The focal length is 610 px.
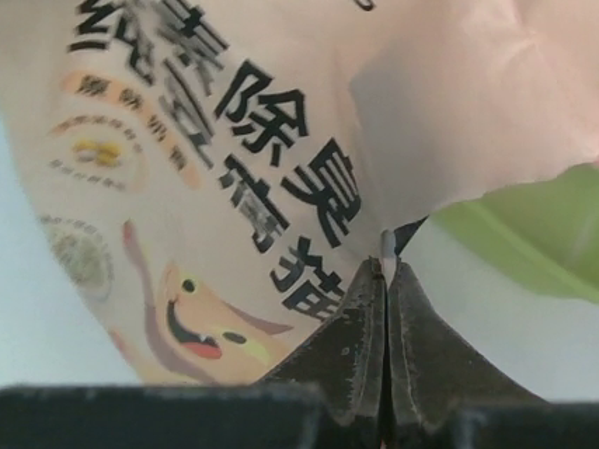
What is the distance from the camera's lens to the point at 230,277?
17.4 centimetres

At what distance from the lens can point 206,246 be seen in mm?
173

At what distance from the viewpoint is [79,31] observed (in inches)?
6.40

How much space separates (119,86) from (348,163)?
6.5 centimetres

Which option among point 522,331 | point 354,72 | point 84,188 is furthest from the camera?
point 522,331

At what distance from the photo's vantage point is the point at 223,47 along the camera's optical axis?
0.141m

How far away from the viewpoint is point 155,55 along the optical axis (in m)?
0.153

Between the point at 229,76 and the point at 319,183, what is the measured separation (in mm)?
33

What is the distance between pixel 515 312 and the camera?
453 millimetres

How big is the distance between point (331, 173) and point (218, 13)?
4.4cm

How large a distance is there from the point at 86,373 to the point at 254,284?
0.720ft

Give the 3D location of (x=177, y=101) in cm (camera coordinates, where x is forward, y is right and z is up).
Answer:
(15.6, -3.0, 3.1)

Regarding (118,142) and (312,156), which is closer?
(312,156)

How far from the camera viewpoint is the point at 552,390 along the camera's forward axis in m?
0.440

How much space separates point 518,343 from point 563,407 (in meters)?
0.446

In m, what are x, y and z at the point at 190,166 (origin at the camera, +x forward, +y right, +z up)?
(0.163, -0.028, 0.015)

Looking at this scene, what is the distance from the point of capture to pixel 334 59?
0.135m

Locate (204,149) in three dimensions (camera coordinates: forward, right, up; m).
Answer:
(0.158, -0.023, 0.019)

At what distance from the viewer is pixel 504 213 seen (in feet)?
1.569

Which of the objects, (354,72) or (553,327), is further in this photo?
(553,327)

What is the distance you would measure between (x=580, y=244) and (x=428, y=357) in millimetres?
460

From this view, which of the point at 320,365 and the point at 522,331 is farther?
the point at 522,331

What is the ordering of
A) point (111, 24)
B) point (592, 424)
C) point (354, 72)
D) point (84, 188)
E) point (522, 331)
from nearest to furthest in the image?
1. point (592, 424)
2. point (354, 72)
3. point (111, 24)
4. point (84, 188)
5. point (522, 331)
